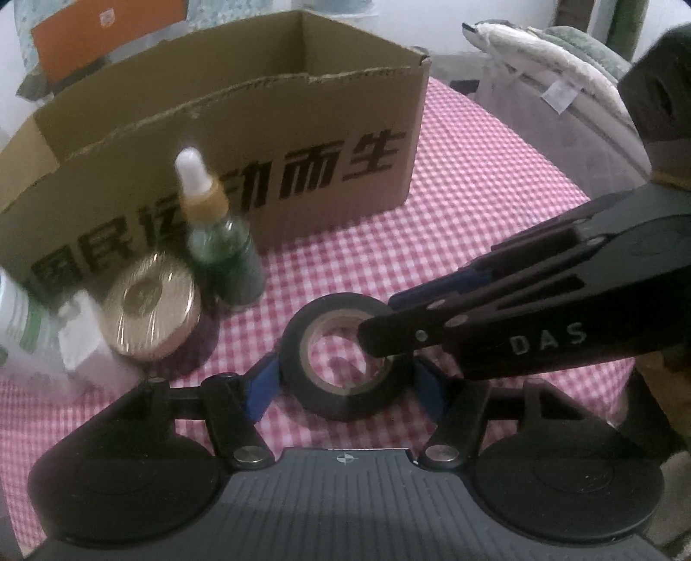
Quick check: how far is point column 312, row 329 from point column 567, row 409? (Unit: centimetres)
Answer: 12
Quick check: how far is point column 416, row 316 from point column 404, row 160? (Unit: centimetres)
Answer: 11
Quick check: how far is point column 390, row 297 from point column 157, row 64? (Unit: centimetres)
Answer: 30
